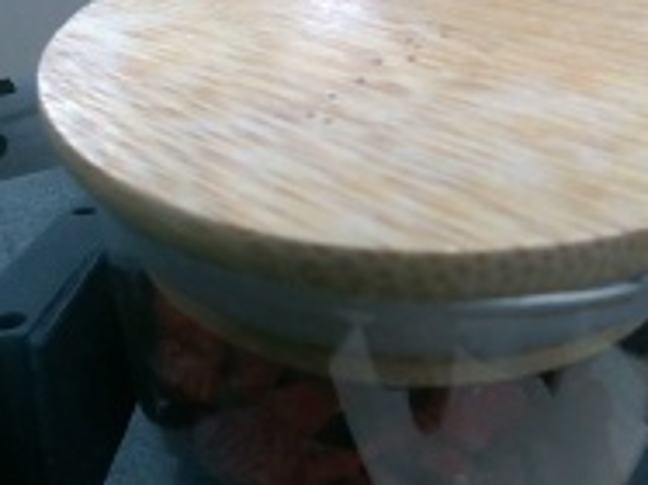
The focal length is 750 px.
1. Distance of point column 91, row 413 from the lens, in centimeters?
approximately 8.3 cm
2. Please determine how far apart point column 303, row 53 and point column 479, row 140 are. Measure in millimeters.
approximately 25 mm
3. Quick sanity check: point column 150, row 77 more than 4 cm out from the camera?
yes
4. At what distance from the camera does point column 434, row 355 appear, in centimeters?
approximately 6.0 cm
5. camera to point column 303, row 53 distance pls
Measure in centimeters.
approximately 8.1 cm
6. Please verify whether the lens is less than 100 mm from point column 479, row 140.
yes
